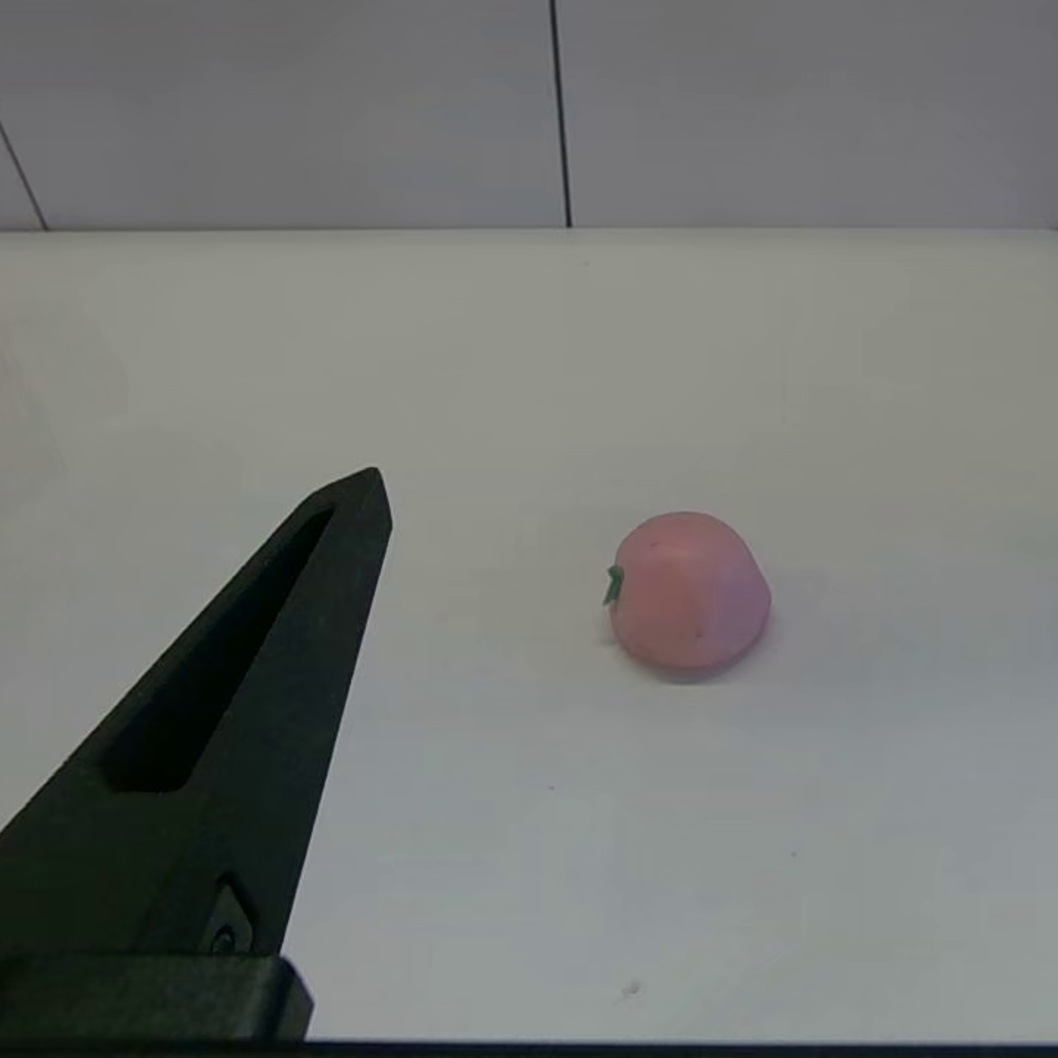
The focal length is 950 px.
width across the peach	61 millimeters
